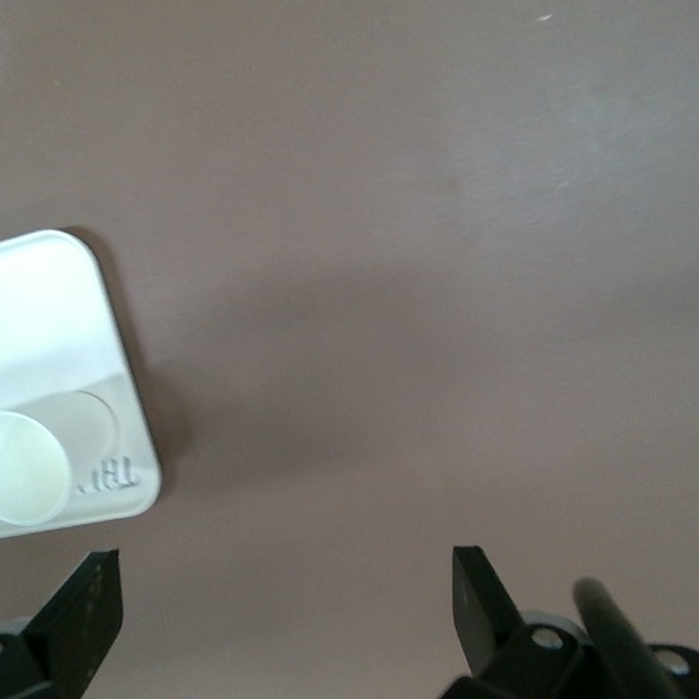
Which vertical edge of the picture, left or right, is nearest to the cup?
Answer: left
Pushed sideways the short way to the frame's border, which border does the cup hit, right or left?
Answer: left
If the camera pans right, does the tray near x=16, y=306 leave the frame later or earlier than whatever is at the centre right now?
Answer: earlier
